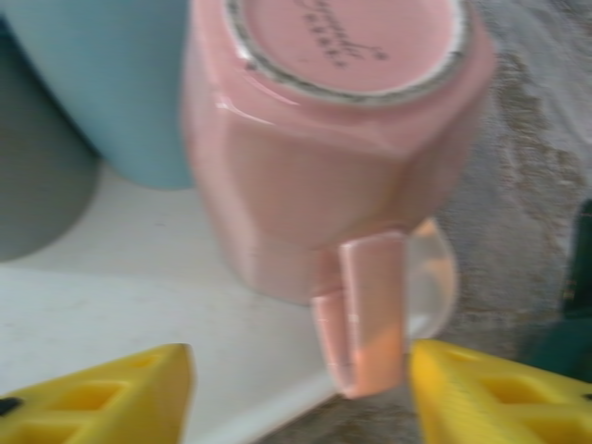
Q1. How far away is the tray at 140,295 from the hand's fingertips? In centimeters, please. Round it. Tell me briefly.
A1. Looks like 9 cm.

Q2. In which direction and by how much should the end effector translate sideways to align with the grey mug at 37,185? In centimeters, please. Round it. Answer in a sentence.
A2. It comes to 10 cm to the left.

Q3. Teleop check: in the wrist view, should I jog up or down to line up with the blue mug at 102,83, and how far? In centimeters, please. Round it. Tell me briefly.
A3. Target offset 6 cm up.

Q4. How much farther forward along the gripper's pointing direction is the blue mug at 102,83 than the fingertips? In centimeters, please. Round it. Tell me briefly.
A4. 5 cm in the pointing direction.

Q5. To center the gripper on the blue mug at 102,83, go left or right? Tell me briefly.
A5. Left, no doubt.

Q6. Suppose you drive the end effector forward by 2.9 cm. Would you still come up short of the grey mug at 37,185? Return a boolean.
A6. true

